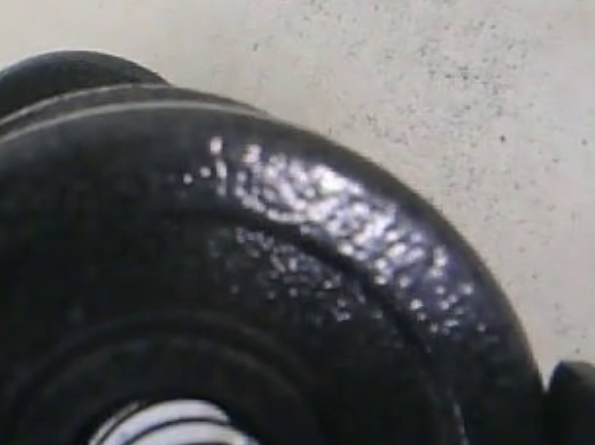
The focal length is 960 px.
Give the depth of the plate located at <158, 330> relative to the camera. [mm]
107 mm
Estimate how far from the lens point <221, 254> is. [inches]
4.2 in
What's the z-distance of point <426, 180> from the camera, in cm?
23.3 cm
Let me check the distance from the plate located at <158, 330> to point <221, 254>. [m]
0.011 m
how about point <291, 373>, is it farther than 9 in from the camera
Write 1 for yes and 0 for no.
0
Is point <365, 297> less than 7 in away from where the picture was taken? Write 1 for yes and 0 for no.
1
